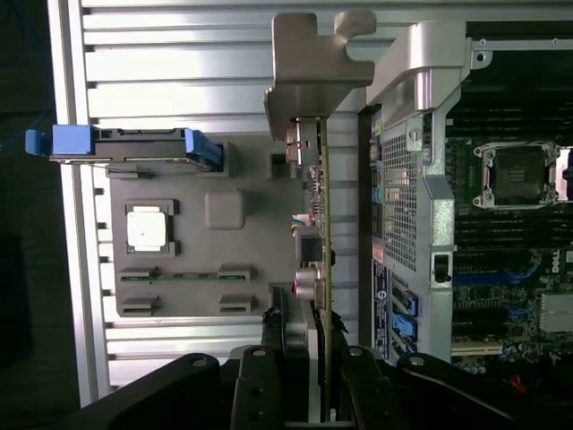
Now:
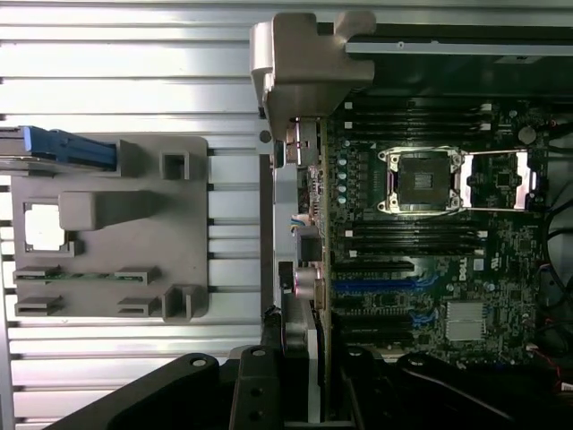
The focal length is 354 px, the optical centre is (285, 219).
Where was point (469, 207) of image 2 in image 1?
[565, 200]
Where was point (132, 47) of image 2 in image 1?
[227, 48]
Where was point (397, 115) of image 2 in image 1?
[494, 111]
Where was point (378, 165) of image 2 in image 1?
[473, 161]
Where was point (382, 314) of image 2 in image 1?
[477, 307]
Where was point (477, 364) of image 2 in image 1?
[570, 354]
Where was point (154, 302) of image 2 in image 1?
[253, 300]
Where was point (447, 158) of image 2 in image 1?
[541, 152]
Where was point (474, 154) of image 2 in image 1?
[569, 148]
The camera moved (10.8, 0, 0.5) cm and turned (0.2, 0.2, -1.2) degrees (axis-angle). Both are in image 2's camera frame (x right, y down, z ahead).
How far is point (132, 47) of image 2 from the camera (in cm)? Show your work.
In image 1: (227, 48)
Lens distortion: small
Without the rotation = (227, 48) rotated by (-0.2, -0.2, 1.2) degrees = (229, 48)
Disparity in x = 229 − 132 = 97 px
Pixels from centre = 229 − 285 = -56 px
Depth = (focal length × move right − pixels from centre × move ahead) ÷ disparity = (354 × 10.8 − (-56) × 0.5) ÷ 97 = (3823.2 − (-28)) ÷ 97 = 3851.2 ÷ 97 = 39.7 cm
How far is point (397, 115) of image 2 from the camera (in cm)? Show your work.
In image 1: (494, 111)
Lens distortion: small
Without the rotation = (494, 111) rotated by (-0.2, -0.2, 1.2) degrees = (494, 117)
Disparity in x = 494 − 397 = 97 px
Pixels from centre = 494 − 285 = 209 px
Depth = (focal length × move right − pixels from centre × move ahead) ÷ disparity = (354 × 10.8 − 209 × 0.5) ÷ 97 = (3823.2 − 104.5) ÷ 97 = 3718.7 ÷ 97 = 38.3 cm
